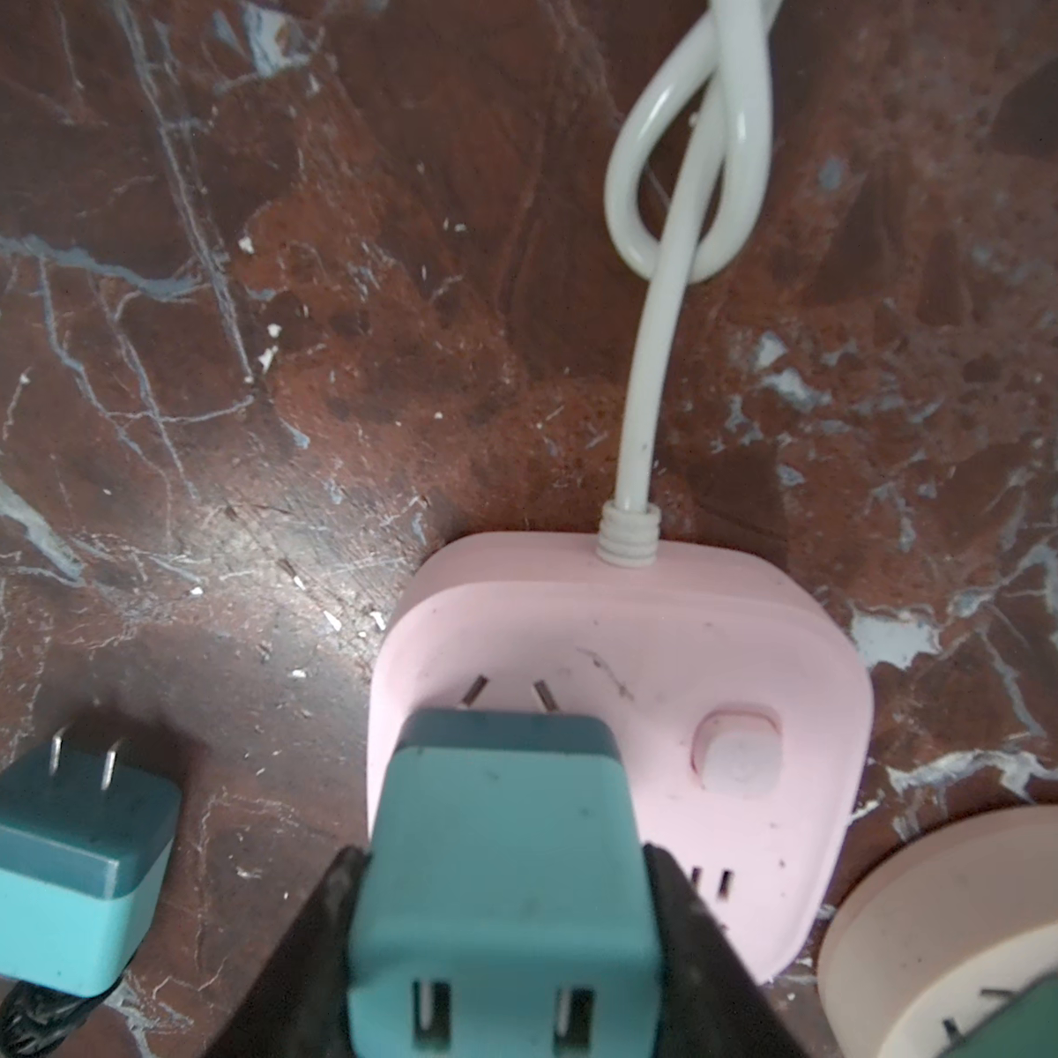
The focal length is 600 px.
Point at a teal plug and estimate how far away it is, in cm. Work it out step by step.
Pixel: (498, 871)
Edge pixels: (361, 884), (649, 884)
Span in pixels = 649 - 361 = 288 px
Real span ≈ 3.9 cm
Distance from the camera = focal length * real span / span in pixels = 600 * 3.9 / 288 = 8.1 cm
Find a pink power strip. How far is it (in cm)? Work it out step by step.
Pixel: (633, 658)
Edge pixels: (391, 624), (852, 806)
Span in pixels = sqrt((852 - 391)^2 + (806 - 624)^2) = 496 px
Real span ≈ 9.6 cm
Distance from the camera = focal length * real span / span in pixels = 600 * 9.6 / 496 = 11.6 cm
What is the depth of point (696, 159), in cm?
9.7
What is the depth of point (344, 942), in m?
0.075
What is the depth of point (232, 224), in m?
0.118
